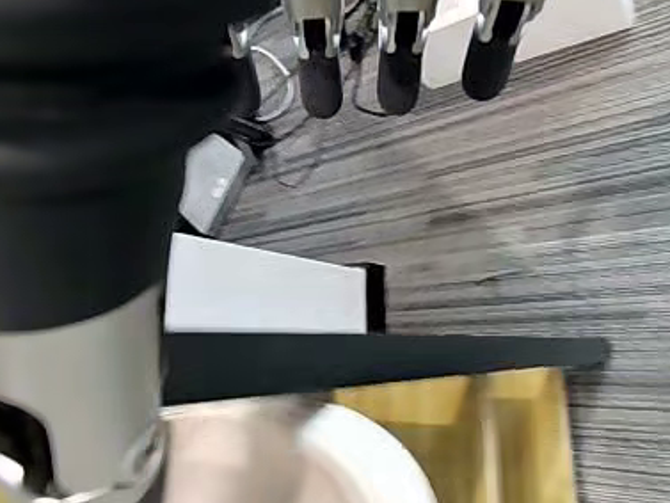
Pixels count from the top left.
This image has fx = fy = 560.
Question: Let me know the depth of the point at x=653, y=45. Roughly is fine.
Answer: 628 mm

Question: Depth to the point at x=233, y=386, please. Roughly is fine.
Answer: 170 mm

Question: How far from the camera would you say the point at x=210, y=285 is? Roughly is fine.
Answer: 547 mm

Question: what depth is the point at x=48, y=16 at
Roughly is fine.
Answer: 41 mm

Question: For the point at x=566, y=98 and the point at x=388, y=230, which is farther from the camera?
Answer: the point at x=388, y=230

